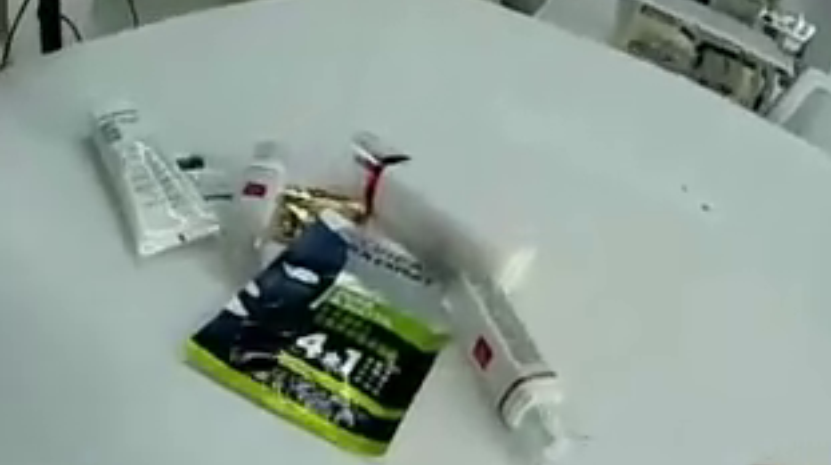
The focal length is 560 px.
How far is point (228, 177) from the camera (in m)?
0.408
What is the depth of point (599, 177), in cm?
53.7
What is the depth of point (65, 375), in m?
0.239
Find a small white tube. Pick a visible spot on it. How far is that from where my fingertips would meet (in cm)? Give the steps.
Where the fingertips would meet: at (462, 460), depth ≈ 12.8 cm
Small white tube: at (525, 391), depth ≈ 26.4 cm
Forward = object depth - fingertip depth = 26.4 - 12.8 = 13.6 cm
Right of the fingertips ≈ 4.2 cm
Down from the fingertips ≈ 2.3 cm
Total distance = sqrt(forward^2 + right^2 + down^2) = sqrt(13.6^2 + 4.2^2 + 2.3^2) = 14.4 cm
